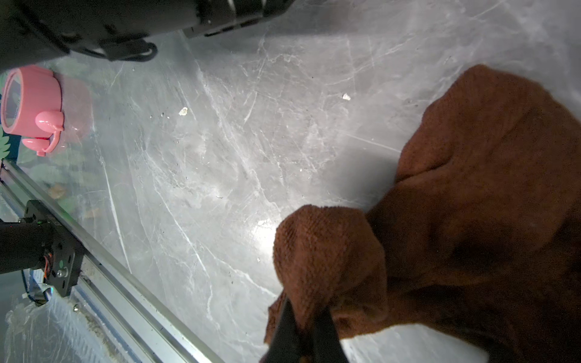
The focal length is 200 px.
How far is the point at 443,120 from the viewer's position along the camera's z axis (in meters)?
0.109

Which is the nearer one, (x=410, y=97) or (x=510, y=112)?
(x=510, y=112)

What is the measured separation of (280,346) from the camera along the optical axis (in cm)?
6.3

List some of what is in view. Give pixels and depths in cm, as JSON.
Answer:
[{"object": "brown cloth", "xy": [471, 204], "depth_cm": 9.9}]

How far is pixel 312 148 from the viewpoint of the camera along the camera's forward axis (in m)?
0.157

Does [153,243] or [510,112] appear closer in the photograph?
[510,112]

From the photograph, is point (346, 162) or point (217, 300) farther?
point (217, 300)

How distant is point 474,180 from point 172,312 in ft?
0.909

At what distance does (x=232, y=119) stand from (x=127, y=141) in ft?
0.583

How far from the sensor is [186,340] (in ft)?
0.659

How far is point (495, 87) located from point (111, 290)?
16.01 inches

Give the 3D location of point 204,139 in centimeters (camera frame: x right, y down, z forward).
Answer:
(-9.3, -3.6, 20.6)

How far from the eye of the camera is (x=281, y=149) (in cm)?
16.8

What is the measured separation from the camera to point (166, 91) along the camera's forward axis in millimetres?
236

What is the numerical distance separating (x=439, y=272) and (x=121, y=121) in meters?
0.373

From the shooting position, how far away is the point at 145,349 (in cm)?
22.5

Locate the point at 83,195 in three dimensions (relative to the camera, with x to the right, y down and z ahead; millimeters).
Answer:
(-321, 25, 306)

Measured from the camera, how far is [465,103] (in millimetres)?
104
